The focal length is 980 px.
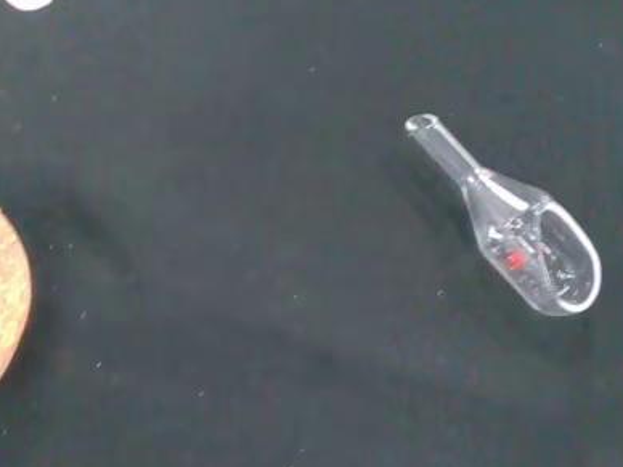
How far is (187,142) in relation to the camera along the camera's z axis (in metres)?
0.380

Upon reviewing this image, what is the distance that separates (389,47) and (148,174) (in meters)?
0.135

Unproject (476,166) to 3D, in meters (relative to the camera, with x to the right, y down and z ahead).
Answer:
(0.069, -0.028, 0.412)

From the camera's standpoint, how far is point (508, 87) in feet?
1.514

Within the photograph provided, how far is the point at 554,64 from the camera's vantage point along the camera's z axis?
0.480 metres

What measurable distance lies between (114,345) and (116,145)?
78 mm

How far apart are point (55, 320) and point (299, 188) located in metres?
0.113

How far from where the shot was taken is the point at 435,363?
386 millimetres

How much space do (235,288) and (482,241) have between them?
115 millimetres

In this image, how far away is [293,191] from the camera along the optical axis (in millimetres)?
390

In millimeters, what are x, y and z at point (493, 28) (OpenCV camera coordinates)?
(86, -97, 473)

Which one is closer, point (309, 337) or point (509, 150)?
point (309, 337)

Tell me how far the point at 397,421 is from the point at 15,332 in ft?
0.488

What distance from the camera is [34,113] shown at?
358 mm

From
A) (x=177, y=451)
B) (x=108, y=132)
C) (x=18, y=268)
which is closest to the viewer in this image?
(x=18, y=268)

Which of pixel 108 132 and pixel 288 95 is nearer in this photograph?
pixel 108 132

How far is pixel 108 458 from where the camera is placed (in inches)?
12.59

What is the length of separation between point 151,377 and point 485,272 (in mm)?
154

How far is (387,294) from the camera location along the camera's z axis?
390 millimetres

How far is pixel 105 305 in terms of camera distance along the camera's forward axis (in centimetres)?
34.0

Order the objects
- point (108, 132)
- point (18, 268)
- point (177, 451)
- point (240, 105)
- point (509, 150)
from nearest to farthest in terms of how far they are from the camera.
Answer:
point (18, 268), point (177, 451), point (108, 132), point (240, 105), point (509, 150)

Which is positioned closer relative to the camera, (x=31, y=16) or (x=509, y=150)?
(x=31, y=16)

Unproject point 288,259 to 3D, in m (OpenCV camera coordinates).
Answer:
(-0.009, 0.010, 0.377)
